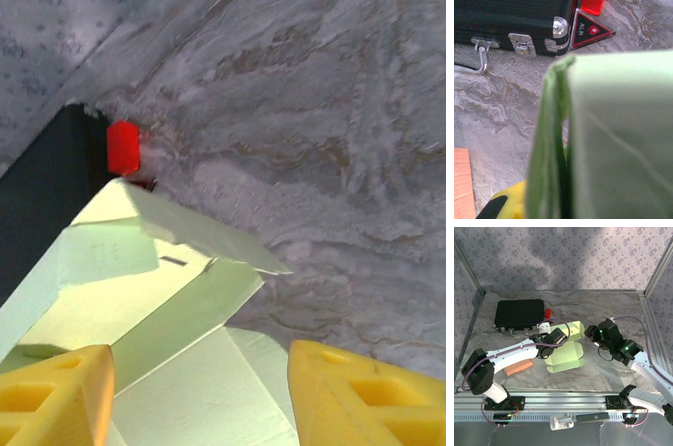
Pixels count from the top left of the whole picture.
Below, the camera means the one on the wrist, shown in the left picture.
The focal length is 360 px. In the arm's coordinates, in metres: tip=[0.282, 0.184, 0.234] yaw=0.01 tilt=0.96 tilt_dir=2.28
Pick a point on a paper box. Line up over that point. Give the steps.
Paper box: at (131, 269)
Spot straight below the gripper: (411, 324)
Error right in the picture ≈ -0.066 m
Error up in the picture ≈ 0.032 m
Picture right, in the arm's axes = (cos(yaw), sin(yaw)) = (cos(0.01), sin(0.01)) = (1.000, 0.010)
Picture up, in the arm's axes = (-sin(yaw), cos(yaw)) = (-0.010, 1.000)
Move = error right · picture right + error up · picture up = -0.066 · (1.000, 0.010) + 0.032 · (-0.010, 1.000) = (-0.066, 0.031) m
Target = tip + move = (0.282, 0.184) + (-0.066, 0.031) = (0.216, 0.215) m
Length of the move = √((-0.066)² + 0.031²) = 0.073 m
Already lined up (within 0.02 m)? 0.073 ≥ 0.02, so no
